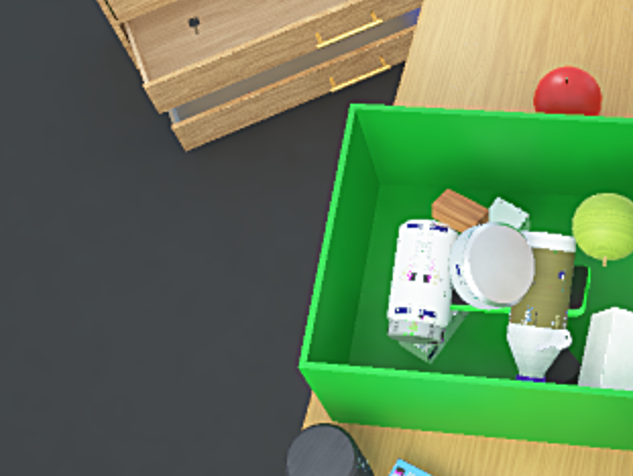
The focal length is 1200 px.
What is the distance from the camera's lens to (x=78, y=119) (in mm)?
2699

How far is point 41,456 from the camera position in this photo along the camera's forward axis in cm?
235.7

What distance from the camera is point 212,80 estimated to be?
2349mm

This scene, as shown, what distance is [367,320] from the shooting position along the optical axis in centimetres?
135.0

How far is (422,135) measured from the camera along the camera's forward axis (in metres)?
1.30

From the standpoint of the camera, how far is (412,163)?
1366 millimetres

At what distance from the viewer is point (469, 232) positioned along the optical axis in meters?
1.17
